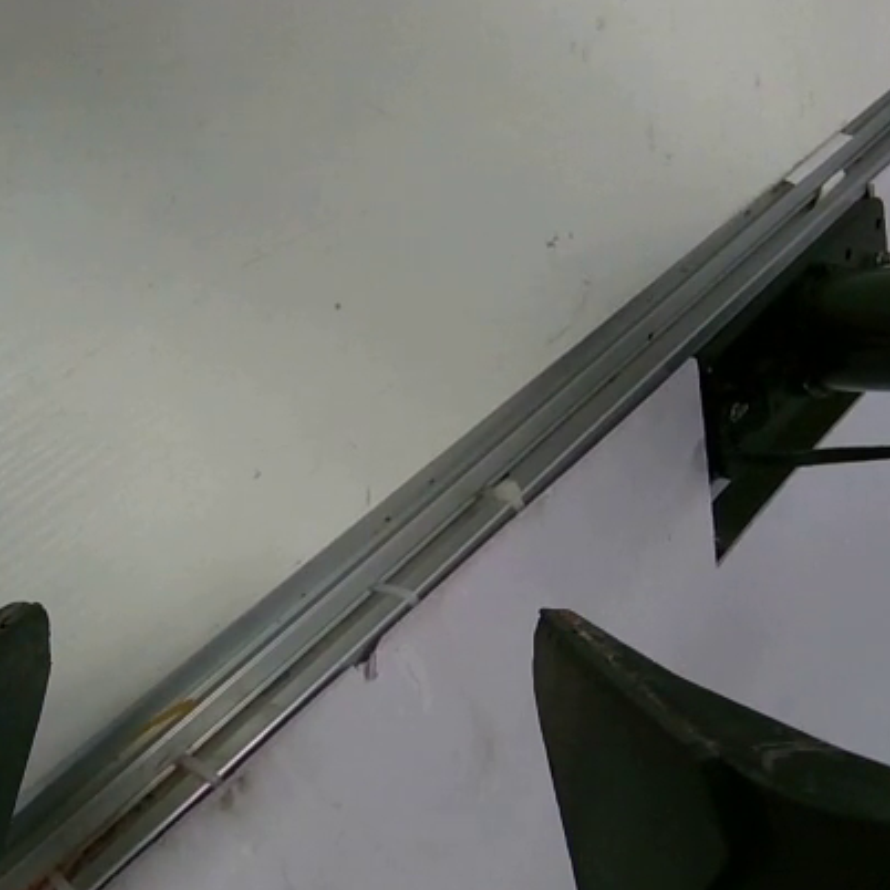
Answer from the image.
* **the metal rail near [229, 698] lateral offset from the gripper axis:** Left by 2.3 cm.
* **jaw tips to the metal rail near [229, 698] forward along the gripper's axis:** 5.2 cm.
